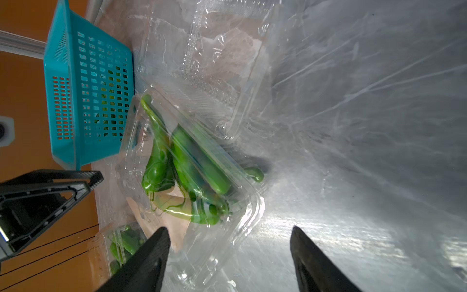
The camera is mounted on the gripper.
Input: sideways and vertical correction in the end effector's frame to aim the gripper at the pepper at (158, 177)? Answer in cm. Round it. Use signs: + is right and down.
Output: -9, 4
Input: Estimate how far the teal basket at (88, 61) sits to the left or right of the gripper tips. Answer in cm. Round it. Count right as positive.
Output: -23
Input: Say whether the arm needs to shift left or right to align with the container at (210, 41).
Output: left
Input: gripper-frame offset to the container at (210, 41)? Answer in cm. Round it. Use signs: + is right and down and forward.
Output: -3, -10, 18
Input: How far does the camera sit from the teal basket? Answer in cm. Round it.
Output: 27
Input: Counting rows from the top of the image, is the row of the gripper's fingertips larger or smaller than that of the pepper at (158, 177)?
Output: Larger.
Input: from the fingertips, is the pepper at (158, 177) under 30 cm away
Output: Yes.
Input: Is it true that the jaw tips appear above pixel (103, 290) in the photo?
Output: Yes.
